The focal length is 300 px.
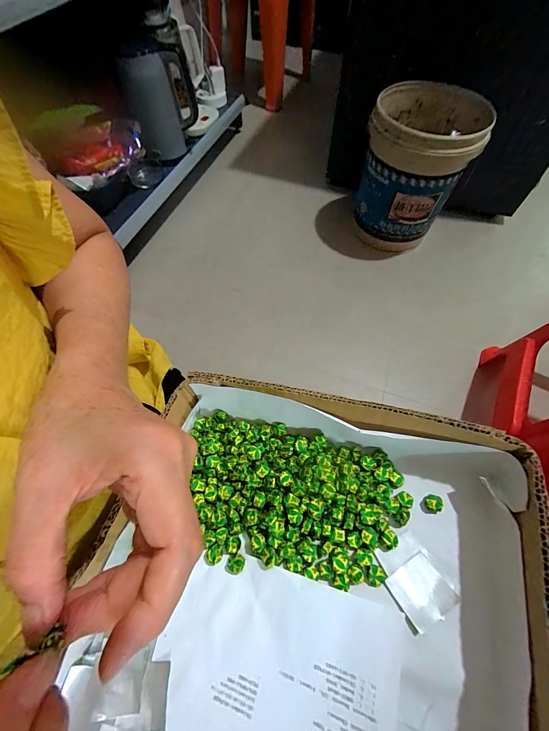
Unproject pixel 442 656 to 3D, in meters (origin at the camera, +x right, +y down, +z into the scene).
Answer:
(0.109, 0.189, 0.193)

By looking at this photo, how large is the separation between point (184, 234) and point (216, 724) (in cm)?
106.3

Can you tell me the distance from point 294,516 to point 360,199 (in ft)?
2.878

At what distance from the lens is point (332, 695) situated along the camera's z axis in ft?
0.626

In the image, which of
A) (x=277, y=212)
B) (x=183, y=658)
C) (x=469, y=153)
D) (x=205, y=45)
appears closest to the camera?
(x=183, y=658)

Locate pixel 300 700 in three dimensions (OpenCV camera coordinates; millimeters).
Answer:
(17, 217, 193)

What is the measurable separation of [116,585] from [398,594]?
0.626 ft

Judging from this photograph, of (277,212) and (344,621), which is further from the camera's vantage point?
(277,212)

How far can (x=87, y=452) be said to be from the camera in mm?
127

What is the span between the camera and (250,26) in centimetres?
133.9

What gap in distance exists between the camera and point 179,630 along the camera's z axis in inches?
8.66

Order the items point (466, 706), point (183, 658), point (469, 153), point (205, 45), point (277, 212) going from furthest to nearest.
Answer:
1. point (205, 45)
2. point (277, 212)
3. point (469, 153)
4. point (183, 658)
5. point (466, 706)

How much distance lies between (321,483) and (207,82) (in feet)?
4.580

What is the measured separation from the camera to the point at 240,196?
41.68 inches

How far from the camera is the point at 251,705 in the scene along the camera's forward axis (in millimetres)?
195

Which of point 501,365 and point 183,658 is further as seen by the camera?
point 501,365

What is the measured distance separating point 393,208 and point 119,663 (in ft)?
3.077

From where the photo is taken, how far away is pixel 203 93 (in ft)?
3.505

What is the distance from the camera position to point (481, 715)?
0.585 ft

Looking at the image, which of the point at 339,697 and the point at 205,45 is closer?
the point at 339,697

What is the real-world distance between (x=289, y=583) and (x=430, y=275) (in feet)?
2.933

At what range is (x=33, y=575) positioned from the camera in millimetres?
109

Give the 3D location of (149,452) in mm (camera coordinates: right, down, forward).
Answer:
(-51, 36, 122)
